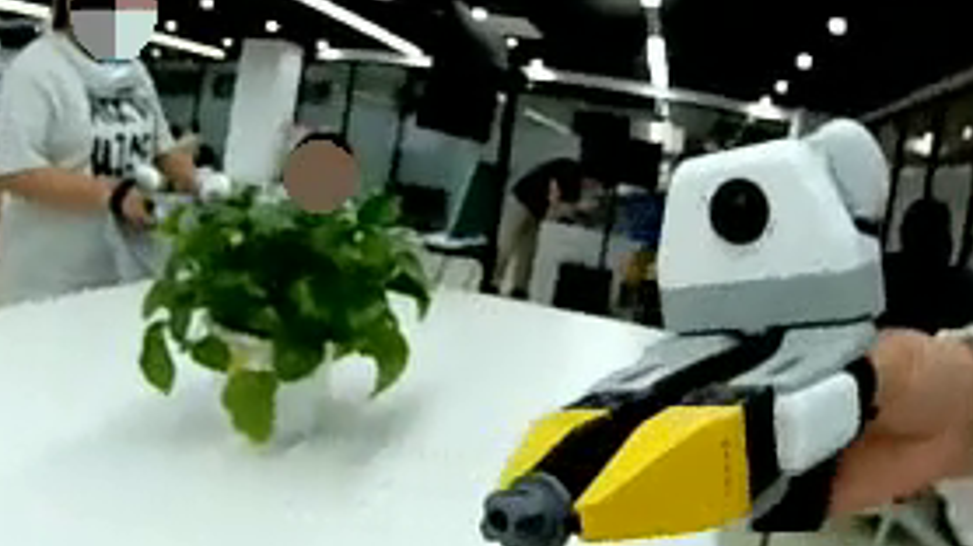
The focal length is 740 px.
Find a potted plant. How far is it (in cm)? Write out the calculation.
Location: (271, 292)
Edge pixels: (282, 433), (288, 202)
Apparent span = sqrt((288 - 282)^2 + (433 - 202)^2) = 231 px
Actual span: about 26.1 cm
Depth = focal length * actual span / apparent span = 740 * 26.1 / 231 = 83.6 cm
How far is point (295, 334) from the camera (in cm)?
77.7
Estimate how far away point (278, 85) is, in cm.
556.5
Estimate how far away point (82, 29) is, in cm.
148.4
